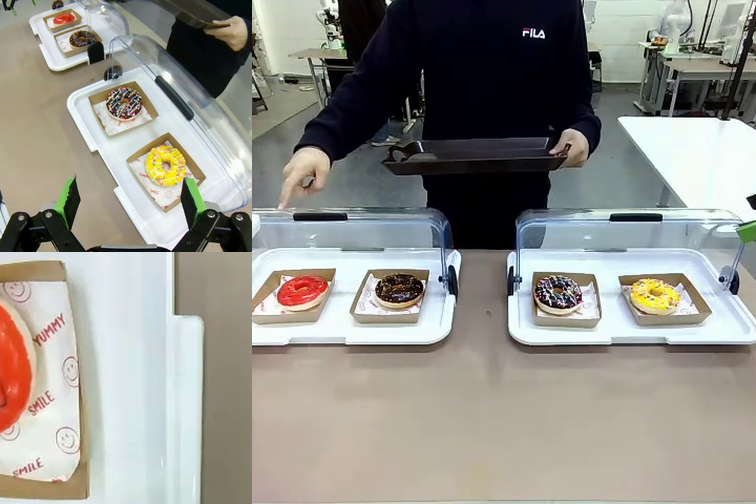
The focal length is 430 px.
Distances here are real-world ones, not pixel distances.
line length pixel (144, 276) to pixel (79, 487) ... 12 centimetres.
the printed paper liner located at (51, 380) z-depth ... 25 centimetres.
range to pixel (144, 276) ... 23 centimetres.
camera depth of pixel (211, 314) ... 23 centimetres.
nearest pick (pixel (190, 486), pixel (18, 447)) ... Pixel (190, 486).
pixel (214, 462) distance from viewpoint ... 25 centimetres.
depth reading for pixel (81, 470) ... 26 centimetres.
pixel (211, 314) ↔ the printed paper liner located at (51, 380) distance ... 10 centimetres.
